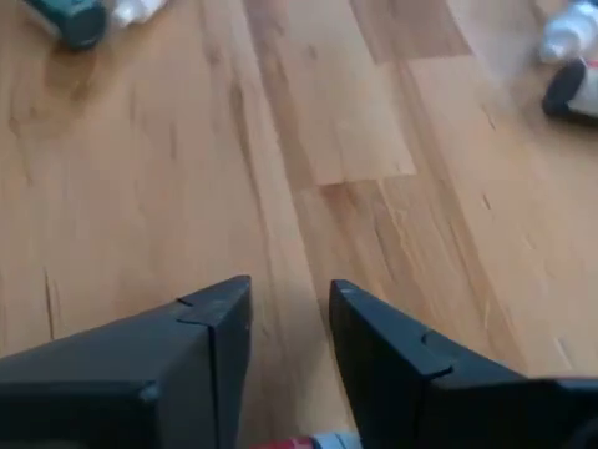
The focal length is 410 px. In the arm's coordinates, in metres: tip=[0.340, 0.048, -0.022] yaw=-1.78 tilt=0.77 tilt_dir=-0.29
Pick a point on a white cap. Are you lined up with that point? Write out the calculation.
White cap: pixel (574, 30)
Spot straight below the gripper: (292, 299)
Gap right in the image ≈ 0.101 m
Gap up in the image ≈ 0.095 m
Image right, in the arm's axes = (cos(yaw), sin(yaw)) = (cos(-1.78), sin(-1.78)) = (-0.208, -0.978)
Image up, in the arm's axes = (-sin(yaw), cos(yaw)) = (0.978, -0.208)
Move = gap right × image right + gap up × image up = 0.101 × (-0.208, -0.978) + 0.095 × (0.978, -0.208) = (0.072, -0.119) m
New position = tip + move = (0.340, 0.048) + (0.072, -0.119) = (0.412, -0.071) m
Length of the move = √(0.072² + (-0.119)²) = 0.139 m
Lined up (within 0.02 m)? 0.139 ≥ 0.02, so no
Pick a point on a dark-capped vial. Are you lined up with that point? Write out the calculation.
Dark-capped vial: pixel (596, 91)
Spot straight below the gripper: (292, 299)
Gap right in the image ≈ 0.102 m
Gap up in the image ≈ 0.069 m
Image right, in the arm's axes = (cos(yaw), sin(yaw)) = (cos(-1.78), sin(-1.78)) = (-0.208, -0.978)
Image up, in the arm's axes = (-sin(yaw), cos(yaw)) = (0.978, -0.208)
Move = gap right × image right + gap up × image up = 0.102 × (-0.208, -0.978) + 0.069 × (0.978, -0.208) = (0.046, -0.114) m
New position = tip + move = (0.340, 0.048) + (0.046, -0.114) = (0.386, -0.066) m
Length of the move = √(0.046² + (-0.114)²) = 0.123 m
Lined up (within 0.02 m)? 0.123 ≥ 0.02, so no
